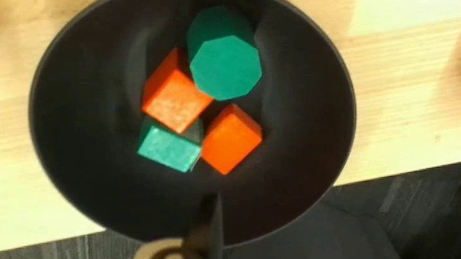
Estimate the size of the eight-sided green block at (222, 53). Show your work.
Physical size ≈ 5.1 cm
Edges: (213, 7), (231, 98)
Size in the image = √((231 - 213)² + (98 - 7)²) = 93 px
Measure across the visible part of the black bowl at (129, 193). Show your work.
Physical size ≈ 16.5 cm
Edges: (30, 100), (354, 117)
Size in the image = √((354 - 30)² + (117 - 100)²) = 324 px
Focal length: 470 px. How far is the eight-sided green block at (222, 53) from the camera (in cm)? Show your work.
Distance from the camera = focal length · physical size / size in the image = 470 · 5.1 / 93 = 25.8 cm
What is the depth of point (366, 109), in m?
0.334
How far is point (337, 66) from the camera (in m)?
0.240
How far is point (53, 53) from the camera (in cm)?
21.3
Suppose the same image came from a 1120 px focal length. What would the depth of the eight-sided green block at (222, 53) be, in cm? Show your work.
Distance from the camera = focal length · physical size / size in the image = 1120 · 5.1 / 93 = 61.4 cm
